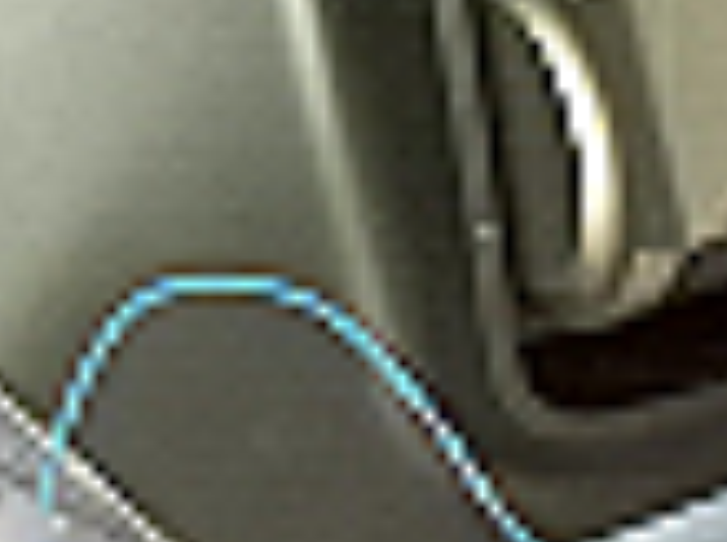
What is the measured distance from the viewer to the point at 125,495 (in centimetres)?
37.3

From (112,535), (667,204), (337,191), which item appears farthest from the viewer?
(112,535)

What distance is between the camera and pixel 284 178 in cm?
38.2

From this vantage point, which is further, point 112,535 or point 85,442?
point 112,535

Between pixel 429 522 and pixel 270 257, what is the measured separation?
0.362 ft

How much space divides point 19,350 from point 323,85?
0.416ft

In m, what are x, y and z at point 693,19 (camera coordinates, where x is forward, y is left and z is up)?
(0.303, -0.083, 0.064)

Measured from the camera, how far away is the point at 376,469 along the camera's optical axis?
0.408 m

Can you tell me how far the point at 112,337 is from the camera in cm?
36.1

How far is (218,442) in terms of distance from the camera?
1.260ft

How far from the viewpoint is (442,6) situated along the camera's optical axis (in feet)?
1.156

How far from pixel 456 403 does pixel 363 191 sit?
0.255 ft

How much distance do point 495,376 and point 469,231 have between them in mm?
50

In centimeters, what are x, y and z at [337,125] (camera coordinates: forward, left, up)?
(38.4, 0.9, 4.8)

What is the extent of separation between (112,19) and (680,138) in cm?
17.1

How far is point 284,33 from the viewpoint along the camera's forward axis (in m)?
0.376

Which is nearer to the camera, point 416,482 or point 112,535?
point 416,482

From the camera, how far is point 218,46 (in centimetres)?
37.0

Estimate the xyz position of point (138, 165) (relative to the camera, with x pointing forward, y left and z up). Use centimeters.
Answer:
(36.6, 7.1, 3.3)

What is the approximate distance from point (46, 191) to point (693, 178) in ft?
0.617

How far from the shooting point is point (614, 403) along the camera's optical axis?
41.9 centimetres

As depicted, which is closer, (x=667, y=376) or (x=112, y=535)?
(x=667, y=376)

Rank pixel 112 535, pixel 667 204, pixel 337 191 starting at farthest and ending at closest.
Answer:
1. pixel 112 535
2. pixel 337 191
3. pixel 667 204
